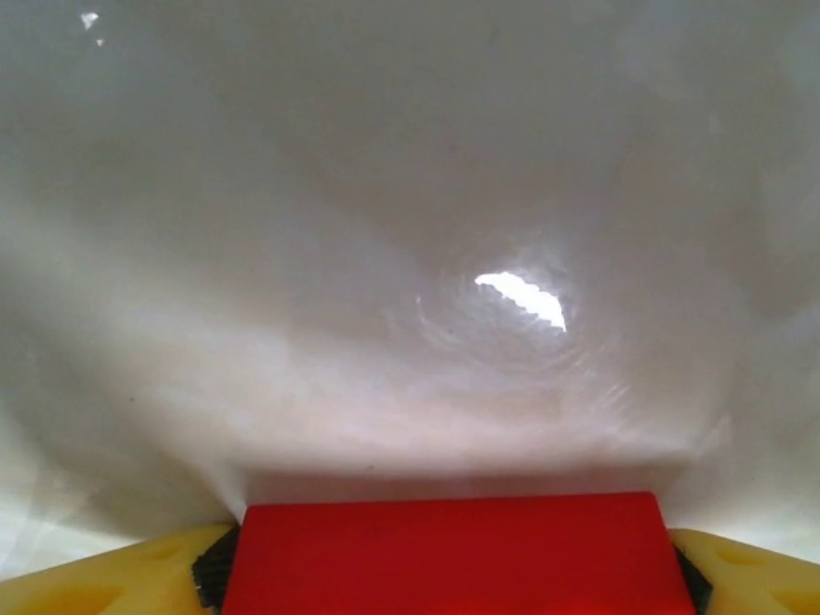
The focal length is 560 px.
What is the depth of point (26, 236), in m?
0.053
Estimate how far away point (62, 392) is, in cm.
6.8
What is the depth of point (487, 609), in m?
0.075
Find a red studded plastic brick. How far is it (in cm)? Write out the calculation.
Location: (492, 592)
Edges: (229, 589), (686, 589)
Size in the image = 686 - 229 = 457 px
Physical size ≈ 6.4 cm
Distance = focal length × physical size / size in the image = 560 × 6.4 / 457 = 7.8 cm
